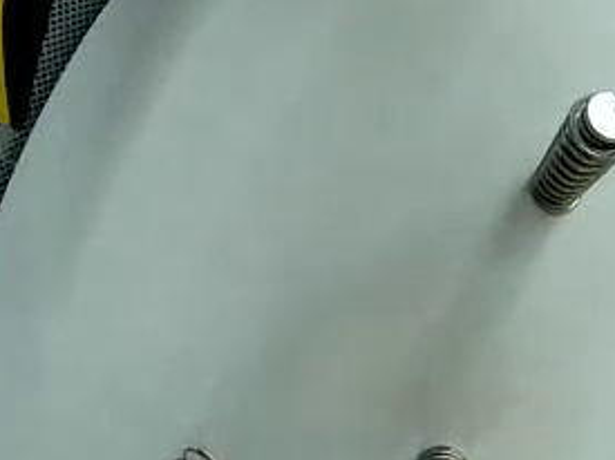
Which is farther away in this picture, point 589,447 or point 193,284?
point 193,284
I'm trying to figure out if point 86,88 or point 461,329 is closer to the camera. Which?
point 461,329
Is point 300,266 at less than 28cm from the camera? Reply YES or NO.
YES
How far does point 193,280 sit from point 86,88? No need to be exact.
11cm
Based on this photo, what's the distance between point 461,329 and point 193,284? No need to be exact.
9cm
